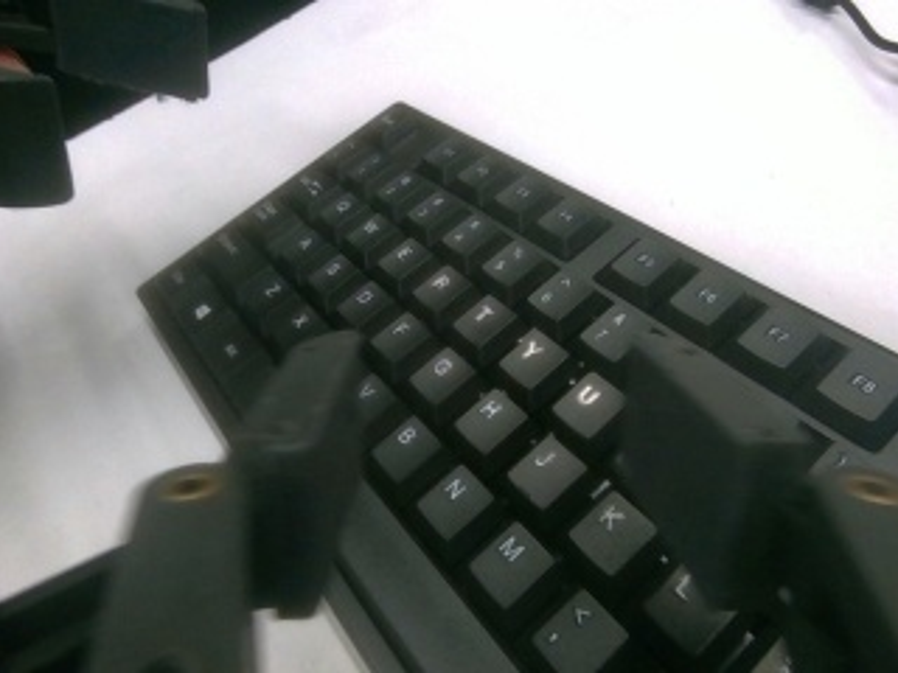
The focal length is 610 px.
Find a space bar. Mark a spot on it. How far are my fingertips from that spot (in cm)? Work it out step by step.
Where the fingertips would meet: at (485, 372), depth ≈ 11.2 cm
Space bar: at (427, 623), depth ≈ 12.3 cm
Forward = object depth - fingertip depth = 12.3 - 11.2 = 1.1 cm
Right of the fingertips ≈ -1.1 cm
Down from the fingertips ≈ 5.2 cm
Distance = sqrt(forward^2 + right^2 + down^2) = sqrt(1.1^2 + (-1.1)^2 + 5.2^2) = 5.4 cm
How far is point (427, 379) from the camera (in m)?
0.157
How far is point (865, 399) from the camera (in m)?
0.125
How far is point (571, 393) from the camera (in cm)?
14.3
